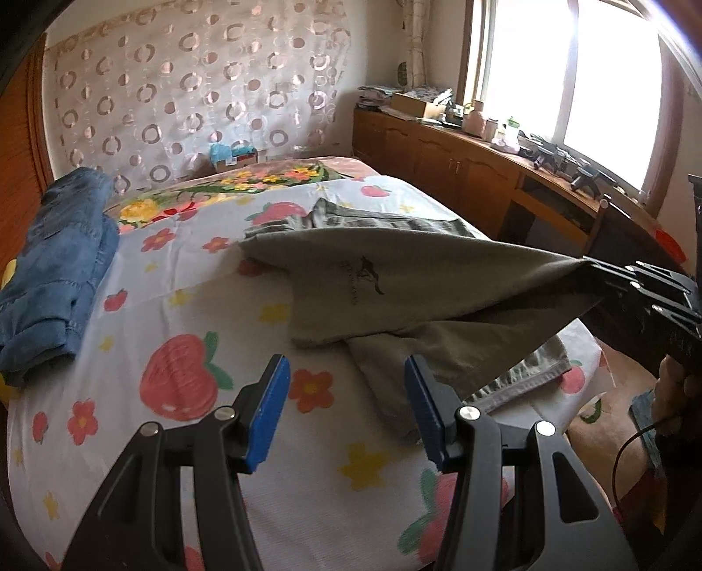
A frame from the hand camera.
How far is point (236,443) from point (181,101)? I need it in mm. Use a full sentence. The Euclidean distance from point (236,443) to point (181,101) measures 2079 mm.
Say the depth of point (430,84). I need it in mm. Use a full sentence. Measured from the camera, point (430,84) is 1556 mm away.
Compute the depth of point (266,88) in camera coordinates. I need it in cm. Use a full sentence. The estimated depth of point (266,88) from the camera is 145.4 cm.
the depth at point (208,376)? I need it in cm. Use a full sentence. The range from the camera to point (208,376) is 17.5 cm.
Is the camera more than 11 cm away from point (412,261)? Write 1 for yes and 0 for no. 1
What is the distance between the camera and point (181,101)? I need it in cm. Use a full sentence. From the lens, point (181,101) is about 121.7 cm away.
